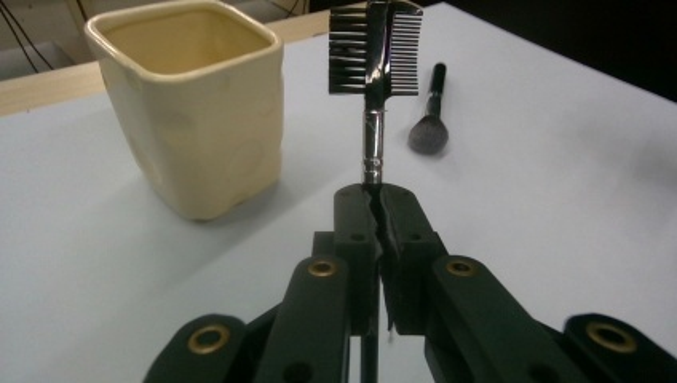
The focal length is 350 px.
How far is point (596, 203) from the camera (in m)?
0.300
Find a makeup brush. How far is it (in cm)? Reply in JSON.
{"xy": [428, 134], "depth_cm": 30.1}
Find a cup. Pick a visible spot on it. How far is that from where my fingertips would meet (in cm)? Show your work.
Where the fingertips would meet: pixel (368, 214), depth ≈ 11.4 cm
Cup: pixel (189, 56), depth ≈ 22.6 cm
Forward = object depth - fingertip depth = 22.6 - 11.4 = 11.2 cm
Right of the fingertips ≈ -10.8 cm
Down from the fingertips ≈ -9.6 cm
Straight-line distance = √(forward² + right² + down²) = √(11.2² + (-10.8)² + (-9.6)²) = 18.3 cm
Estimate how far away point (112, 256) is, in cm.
20.8
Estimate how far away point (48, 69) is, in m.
1.179
